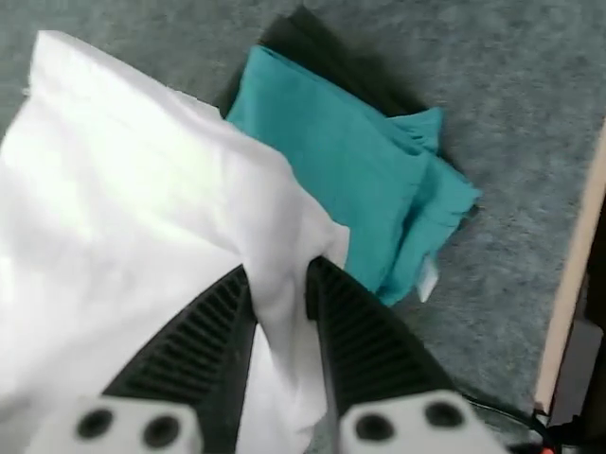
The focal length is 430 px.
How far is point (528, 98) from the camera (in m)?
0.238
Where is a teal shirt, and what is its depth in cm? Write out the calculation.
Pixel: (373, 169)
Edges: (292, 61), (439, 248)
Size in pixels = √((439 − 292)² + (248 − 61)²) = 238 px
Real size ≈ 13.3 cm
Distance from the camera = focal length × real size ÷ size in pixels = 430 × 13.3 ÷ 238 = 24.0 cm
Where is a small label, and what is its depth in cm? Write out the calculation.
Pixel: (428, 276)
Edges: (421, 302), (433, 259)
Size in pixels = √((433 − 421)² + (302 − 259)²) = 45 px
Real size ≈ 2.7 cm
Distance from the camera = focal length × real size ÷ size in pixels = 430 × 2.7 ÷ 45 = 25.8 cm
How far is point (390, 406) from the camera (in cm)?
7.7
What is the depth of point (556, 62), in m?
0.234
